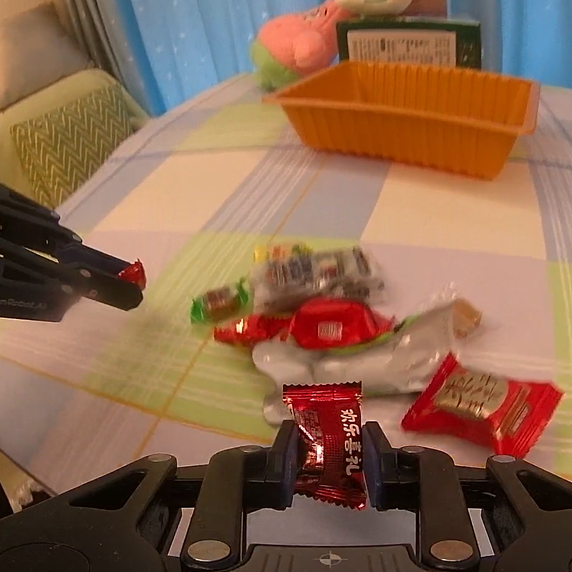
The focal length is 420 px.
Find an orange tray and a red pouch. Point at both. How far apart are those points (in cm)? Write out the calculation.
Orange tray: pixel (439, 117), depth: about 30.7 cm
Red pouch: pixel (325, 412), depth: about 12.6 cm
Offset in the image plane: about 22.5 cm
Depth offset = 30.7 - 12.6 = 18.1 cm
Straight-line distance = sqrt(offset in the image plane^2 + depth offset^2) = sqrt(22.5^2 + 18.1^2) = 28.9 cm
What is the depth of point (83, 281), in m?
0.189
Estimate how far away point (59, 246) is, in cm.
21.9
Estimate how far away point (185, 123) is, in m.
0.572
